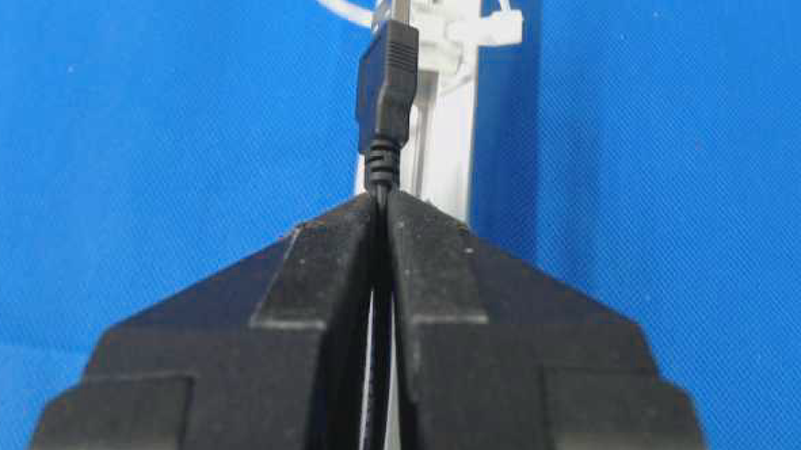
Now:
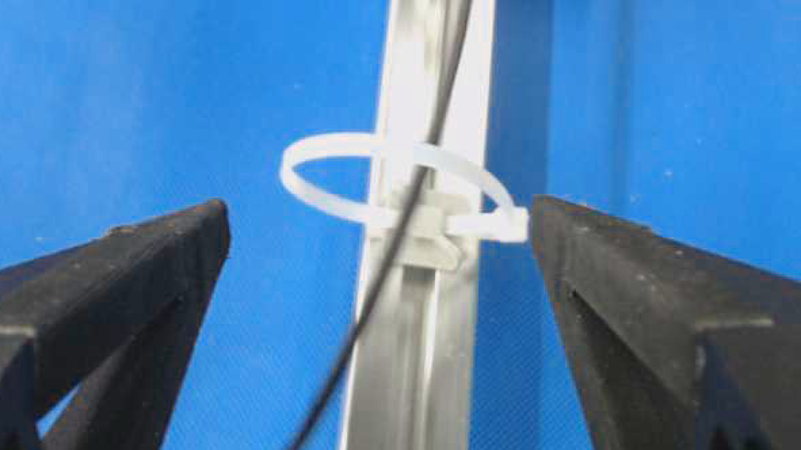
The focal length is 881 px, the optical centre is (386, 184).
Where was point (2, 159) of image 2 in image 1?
[32, 0]
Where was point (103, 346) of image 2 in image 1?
on the gripper
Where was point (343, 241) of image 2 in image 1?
[352, 72]
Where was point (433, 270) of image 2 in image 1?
[436, 73]
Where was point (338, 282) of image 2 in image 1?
[347, 107]
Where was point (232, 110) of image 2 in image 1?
out of view
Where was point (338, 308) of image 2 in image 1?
[348, 129]
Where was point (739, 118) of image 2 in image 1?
out of view
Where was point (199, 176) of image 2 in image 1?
[217, 15]
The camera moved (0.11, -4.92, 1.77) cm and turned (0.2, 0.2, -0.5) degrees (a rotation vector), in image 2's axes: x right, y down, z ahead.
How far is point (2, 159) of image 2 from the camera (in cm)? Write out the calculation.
Same point in image 1: (32, 0)
Lens distortion: small
With the camera's turn undone = (32, 0) rotated by (-0.2, -0.2, 0.5) degrees = (30, 0)
Parallax in y = 0 - 159 = -159 px
Pixels from centre = 0 - 184 = -184 px
Depth = (focal length * move down - pixels from centre * move ahead) / parallax = (881 * (-4.92) - (-184) * 1.77) / (-159) = (-4334.52 - (-325.68)) / (-159) = -4008.84 / (-159) = 25.2 cm
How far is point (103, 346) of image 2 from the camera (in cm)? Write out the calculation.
Same point in image 1: it moves with the camera, so can't triangulate
Depth: about 10.5 cm
